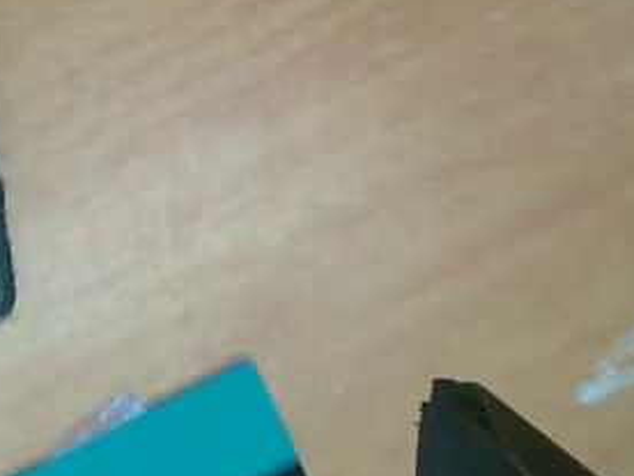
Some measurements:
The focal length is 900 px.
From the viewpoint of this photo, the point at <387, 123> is 20.8 centimeters away.
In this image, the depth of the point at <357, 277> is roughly 22.4 centimeters.
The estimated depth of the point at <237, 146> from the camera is 19.7 centimeters.
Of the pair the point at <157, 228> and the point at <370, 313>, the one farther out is the point at <370, 313>.
